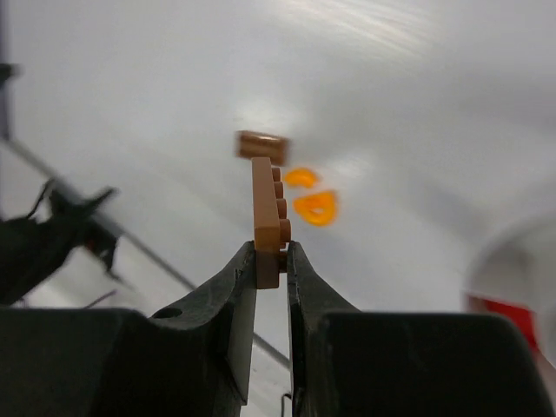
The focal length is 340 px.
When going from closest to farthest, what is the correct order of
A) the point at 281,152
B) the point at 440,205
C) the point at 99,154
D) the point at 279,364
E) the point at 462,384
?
the point at 462,384 < the point at 440,205 < the point at 281,152 < the point at 279,364 < the point at 99,154

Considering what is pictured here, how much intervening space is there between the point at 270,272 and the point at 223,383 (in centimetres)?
7.2

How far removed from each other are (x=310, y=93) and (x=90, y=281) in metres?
0.62

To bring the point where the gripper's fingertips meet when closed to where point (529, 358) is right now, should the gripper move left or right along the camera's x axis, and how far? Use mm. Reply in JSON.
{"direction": "right", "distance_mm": 28}

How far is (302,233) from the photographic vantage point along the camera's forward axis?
408mm

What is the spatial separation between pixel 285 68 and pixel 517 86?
212 mm

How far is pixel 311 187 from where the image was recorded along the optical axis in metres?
0.39

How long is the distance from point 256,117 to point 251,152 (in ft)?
0.13

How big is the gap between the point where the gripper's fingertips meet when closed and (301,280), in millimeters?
53

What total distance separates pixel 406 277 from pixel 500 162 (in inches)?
5.70

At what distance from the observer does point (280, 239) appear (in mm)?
150

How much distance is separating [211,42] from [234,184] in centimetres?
17.0

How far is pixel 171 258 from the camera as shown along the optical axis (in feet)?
1.79

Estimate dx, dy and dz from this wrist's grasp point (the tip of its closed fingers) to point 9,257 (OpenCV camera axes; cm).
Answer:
(-15.2, 1.1, 4.4)

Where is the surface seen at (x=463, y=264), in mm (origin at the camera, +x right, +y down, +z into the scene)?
(173, 56, 328)

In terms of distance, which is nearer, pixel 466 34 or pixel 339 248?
pixel 466 34

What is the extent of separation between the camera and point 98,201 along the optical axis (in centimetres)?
21.8

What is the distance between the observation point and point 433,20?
0.28 m

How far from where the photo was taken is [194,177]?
470mm

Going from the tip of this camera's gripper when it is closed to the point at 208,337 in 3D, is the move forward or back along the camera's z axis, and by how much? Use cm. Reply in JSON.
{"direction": "back", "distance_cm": 9.4}

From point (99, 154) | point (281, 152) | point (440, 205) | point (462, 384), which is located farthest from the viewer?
point (99, 154)

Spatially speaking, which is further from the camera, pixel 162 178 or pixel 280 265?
pixel 162 178

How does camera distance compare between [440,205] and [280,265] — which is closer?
[280,265]

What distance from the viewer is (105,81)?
50.3 centimetres

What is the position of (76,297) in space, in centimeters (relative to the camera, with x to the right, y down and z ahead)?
(-46.9, 20.4, 76.0)

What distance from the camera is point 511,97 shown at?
0.27m

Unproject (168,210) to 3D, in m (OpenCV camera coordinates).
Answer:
(-0.175, 0.006, 0.515)
